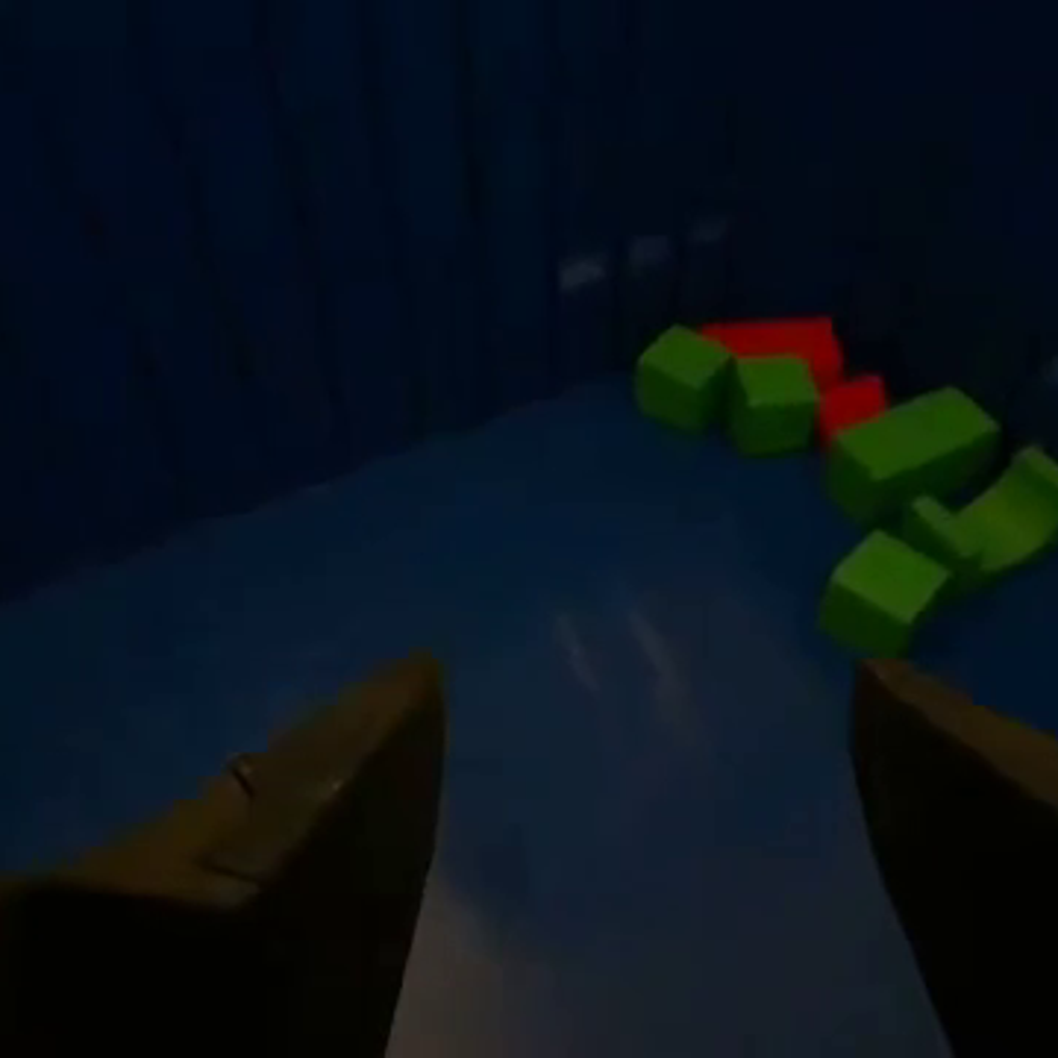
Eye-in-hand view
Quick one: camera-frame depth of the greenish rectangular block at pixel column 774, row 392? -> Looks like 15 inches.
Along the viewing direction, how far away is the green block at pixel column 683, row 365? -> Close to 16 inches.
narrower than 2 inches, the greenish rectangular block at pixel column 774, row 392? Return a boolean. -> True
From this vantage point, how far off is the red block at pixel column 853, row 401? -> It's roughly 16 inches from the lens.
